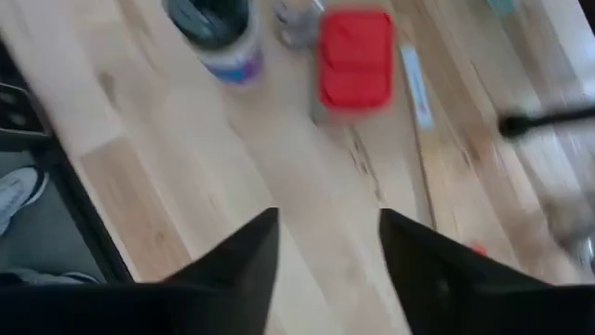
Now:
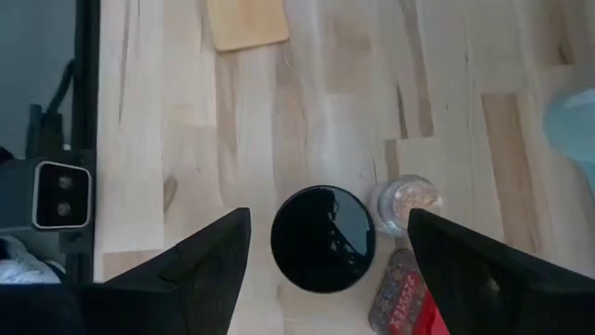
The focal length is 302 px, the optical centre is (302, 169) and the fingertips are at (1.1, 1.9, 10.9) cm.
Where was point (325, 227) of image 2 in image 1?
out of view
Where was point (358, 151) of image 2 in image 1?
out of view
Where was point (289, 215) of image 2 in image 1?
out of view
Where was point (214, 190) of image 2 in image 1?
[148, 74]
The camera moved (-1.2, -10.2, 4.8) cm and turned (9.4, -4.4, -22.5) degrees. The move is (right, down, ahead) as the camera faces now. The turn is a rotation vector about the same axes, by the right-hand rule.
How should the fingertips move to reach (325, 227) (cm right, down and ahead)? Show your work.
In image 1: out of view, so can't triangulate
Depth by eye: about 12.4 cm
Right of the camera = (x - centre x) * depth / focal length = (325 - 302) * 12.4 / 302 = 0.9 cm
Down from the camera = (y - centre y) * depth / focal length = (227 - 169) * 12.4 / 302 = 2.4 cm
Offset = (right, down, depth) - fingertips = (0.9, 2.4, 12.4) - (1.1, 1.9, 10.9) = (-0.2, 0.5, 1.5) cm
Is that point where the fingertips would close? maybe
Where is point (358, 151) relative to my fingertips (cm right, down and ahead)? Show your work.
In image 1: out of view, so can't triangulate
Depth by eye: about 24.4 cm
Right of the camera = (x - centre x) * depth / focal length = (358 - 302) * 24.4 / 302 = 4.5 cm
Down from the camera = (y - centre y) * depth / focal length = (151 - 169) * 24.4 / 302 = -1.5 cm
Offset = (right, down, depth) - fingertips = (4.5, -1.5, 24.4) - (1.1, 1.9, 10.9) = (3.4, -3.4, 13.5) cm
Is that point where the fingertips would close? no
